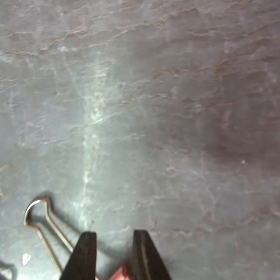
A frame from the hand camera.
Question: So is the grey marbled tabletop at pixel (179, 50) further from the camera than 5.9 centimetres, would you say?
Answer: yes

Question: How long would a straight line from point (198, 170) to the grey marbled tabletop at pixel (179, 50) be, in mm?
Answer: roughly 68 millimetres

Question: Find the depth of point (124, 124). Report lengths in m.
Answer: roughly 0.150 metres

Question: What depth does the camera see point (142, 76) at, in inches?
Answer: roughly 5.8 inches

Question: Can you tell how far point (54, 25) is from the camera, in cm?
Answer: roughly 14.8 centimetres

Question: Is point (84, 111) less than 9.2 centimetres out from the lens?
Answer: no

